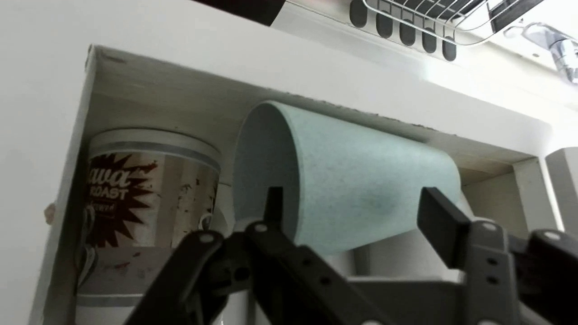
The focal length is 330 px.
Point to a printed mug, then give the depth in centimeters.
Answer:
(149, 189), 19.5 centimeters

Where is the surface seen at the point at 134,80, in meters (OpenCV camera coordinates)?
(-0.074, -0.040, 0.156)

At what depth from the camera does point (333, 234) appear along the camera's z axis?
156 mm

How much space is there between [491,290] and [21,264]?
134 millimetres

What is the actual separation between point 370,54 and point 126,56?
62.3 centimetres

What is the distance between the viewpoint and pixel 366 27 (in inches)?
25.92

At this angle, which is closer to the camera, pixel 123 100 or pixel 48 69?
pixel 48 69

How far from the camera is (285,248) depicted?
105mm

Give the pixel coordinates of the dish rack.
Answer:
(469, 41)

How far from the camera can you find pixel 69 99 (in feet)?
0.400

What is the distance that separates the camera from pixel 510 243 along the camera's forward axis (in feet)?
0.390

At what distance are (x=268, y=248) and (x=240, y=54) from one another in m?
0.099

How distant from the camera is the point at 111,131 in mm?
202

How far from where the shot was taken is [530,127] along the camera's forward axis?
267 millimetres

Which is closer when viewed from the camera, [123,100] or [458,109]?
[123,100]

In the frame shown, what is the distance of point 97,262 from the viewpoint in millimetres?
184

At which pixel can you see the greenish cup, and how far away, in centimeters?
[361,178], 16.0 centimeters

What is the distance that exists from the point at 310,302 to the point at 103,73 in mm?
137

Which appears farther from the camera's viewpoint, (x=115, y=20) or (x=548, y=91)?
(x=548, y=91)

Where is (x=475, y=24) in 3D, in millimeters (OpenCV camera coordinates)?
(412, -315, 741)
